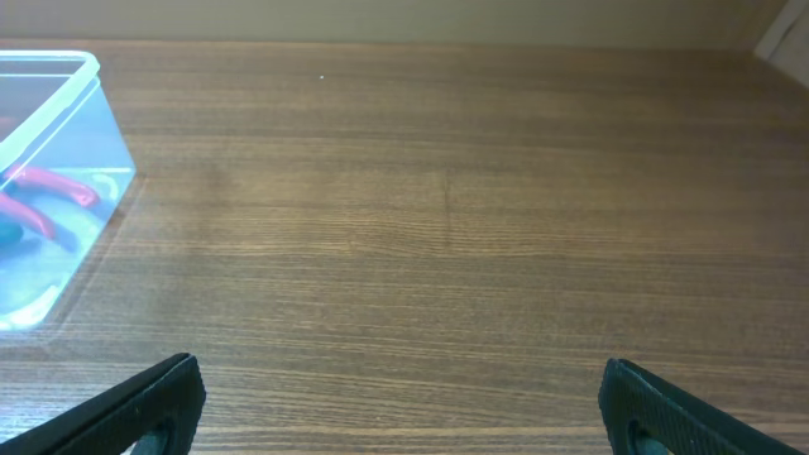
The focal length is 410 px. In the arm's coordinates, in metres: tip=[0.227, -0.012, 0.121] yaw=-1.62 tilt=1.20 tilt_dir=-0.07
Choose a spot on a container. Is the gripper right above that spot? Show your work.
Container: at (66, 162)
Spot straight below the gripper: below the picture
Error right in the picture ≈ -0.230 m
Error up in the picture ≈ 0.186 m
Picture right, in the arm's axes = (cos(yaw), sin(yaw)) = (cos(-1.62), sin(-1.62)) = (-0.049, -0.999)
Picture up, in the arm's axes = (-sin(yaw), cos(yaw)) = (0.999, -0.049)
Move = error right * picture right + error up * picture up = -0.230 * (-0.049, -0.999) + 0.186 * (0.999, -0.049) = (0.197, 0.221) m
New position = tip + move = (0.227, -0.012) + (0.197, 0.221) = (0.424, 0.209) m
Length of the move = sqrt(0.197^2 + 0.221^2) = 0.296 m
Lined up (within 0.02 m)? 0.296 >= 0.02, so no
